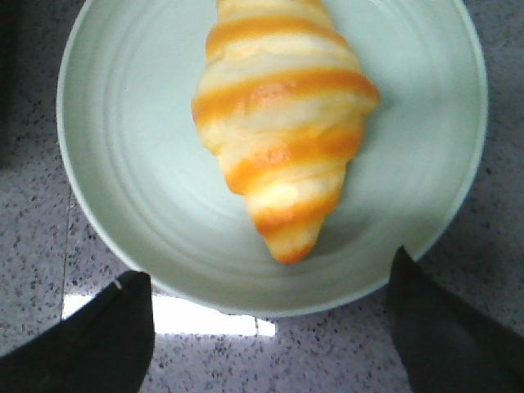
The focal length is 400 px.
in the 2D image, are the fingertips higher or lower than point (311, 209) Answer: lower
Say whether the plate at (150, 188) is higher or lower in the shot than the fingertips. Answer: higher
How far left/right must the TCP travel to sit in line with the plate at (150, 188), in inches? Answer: 2.3 left
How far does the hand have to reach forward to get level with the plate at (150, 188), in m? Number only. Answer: 0.094
